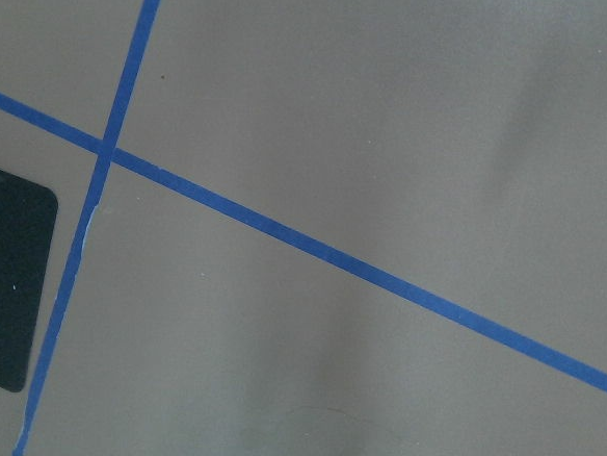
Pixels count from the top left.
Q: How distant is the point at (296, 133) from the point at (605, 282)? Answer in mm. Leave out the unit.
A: 191
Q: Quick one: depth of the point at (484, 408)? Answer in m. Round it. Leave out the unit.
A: 0.29
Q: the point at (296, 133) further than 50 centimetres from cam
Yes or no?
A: no
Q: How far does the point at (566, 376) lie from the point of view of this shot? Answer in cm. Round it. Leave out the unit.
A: 28
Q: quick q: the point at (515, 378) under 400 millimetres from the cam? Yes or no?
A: yes
